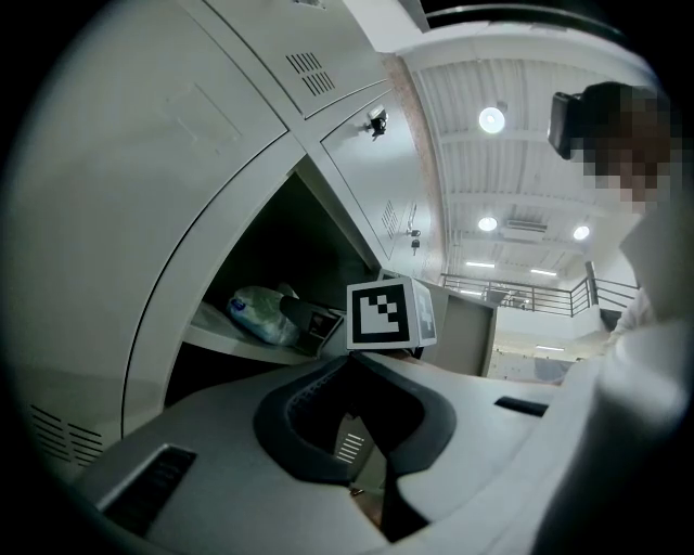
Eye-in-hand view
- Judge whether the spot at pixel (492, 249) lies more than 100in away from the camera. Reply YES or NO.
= YES
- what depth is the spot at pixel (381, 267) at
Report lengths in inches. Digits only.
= 13.2
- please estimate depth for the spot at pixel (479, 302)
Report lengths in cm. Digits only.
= 27.7
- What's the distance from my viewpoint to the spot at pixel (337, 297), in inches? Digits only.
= 13.9
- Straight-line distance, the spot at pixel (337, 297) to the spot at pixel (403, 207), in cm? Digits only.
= 29.1
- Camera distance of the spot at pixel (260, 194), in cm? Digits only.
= 12.5
